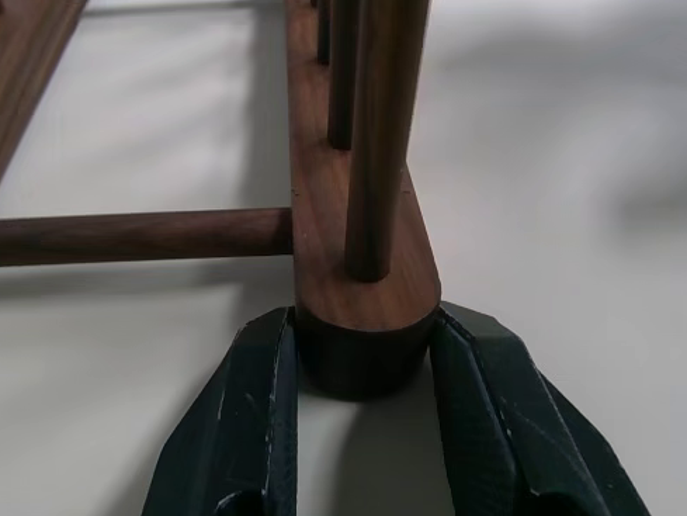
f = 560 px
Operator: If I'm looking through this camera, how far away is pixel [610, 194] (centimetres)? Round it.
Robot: 14 centimetres
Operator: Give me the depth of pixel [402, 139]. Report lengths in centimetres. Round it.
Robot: 7 centimetres
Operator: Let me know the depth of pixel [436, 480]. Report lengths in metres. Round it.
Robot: 0.09 metres
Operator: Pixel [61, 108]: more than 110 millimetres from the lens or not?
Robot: Yes
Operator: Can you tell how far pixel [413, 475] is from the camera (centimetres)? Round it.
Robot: 9 centimetres
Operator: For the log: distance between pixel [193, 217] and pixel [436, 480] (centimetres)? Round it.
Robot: 6 centimetres
